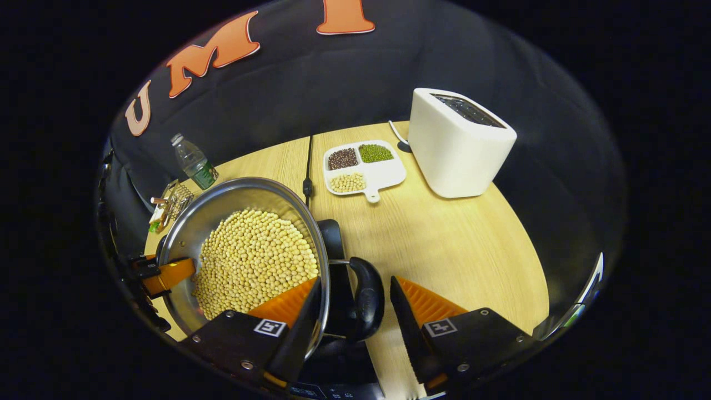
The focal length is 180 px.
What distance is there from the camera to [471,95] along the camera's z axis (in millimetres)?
430

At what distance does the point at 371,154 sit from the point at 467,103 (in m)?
0.26

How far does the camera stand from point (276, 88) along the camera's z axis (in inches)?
14.71

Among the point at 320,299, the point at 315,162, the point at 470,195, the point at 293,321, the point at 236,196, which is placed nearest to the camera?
the point at 293,321

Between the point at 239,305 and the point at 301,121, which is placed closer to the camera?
the point at 239,305

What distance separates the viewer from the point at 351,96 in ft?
1.48

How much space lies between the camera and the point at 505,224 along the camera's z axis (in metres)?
0.26

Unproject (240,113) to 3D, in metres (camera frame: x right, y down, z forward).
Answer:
(-0.371, -0.329, 0.407)

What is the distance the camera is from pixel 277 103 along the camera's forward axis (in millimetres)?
420

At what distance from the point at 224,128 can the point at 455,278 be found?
77.3 centimetres

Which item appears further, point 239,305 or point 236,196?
point 236,196

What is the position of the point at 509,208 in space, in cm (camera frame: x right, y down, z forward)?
(32.8, 1.1, 27.7)

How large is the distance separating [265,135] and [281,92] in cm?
18.5

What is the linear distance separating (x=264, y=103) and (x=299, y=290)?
22.32 inches

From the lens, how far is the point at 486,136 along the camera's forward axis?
0.18 metres

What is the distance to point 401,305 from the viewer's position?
4.01 inches

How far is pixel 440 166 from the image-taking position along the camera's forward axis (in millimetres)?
266

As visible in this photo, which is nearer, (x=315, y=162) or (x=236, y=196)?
(x=236, y=196)

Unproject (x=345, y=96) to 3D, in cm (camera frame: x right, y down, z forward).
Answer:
(-3.5, -37.3, 44.9)

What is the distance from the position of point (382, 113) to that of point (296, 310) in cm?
60.4

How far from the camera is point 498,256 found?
22.5cm

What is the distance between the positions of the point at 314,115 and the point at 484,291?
2.150ft

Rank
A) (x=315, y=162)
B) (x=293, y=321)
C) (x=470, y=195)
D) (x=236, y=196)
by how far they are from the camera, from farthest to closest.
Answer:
(x=315, y=162)
(x=470, y=195)
(x=236, y=196)
(x=293, y=321)
